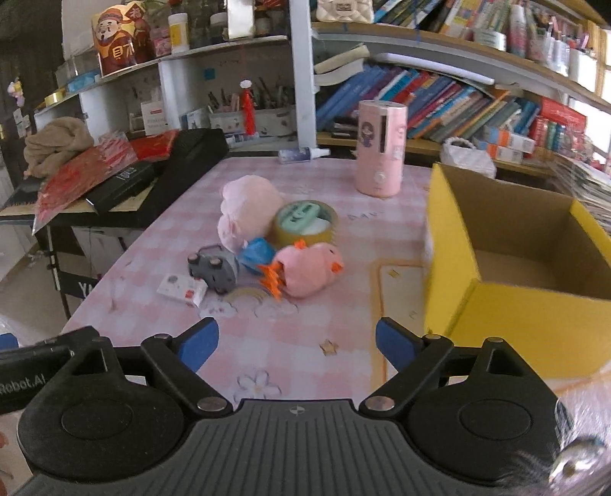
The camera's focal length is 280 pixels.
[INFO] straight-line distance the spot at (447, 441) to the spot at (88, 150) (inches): 41.2
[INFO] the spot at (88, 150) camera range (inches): 28.2
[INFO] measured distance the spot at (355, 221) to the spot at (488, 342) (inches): 14.1
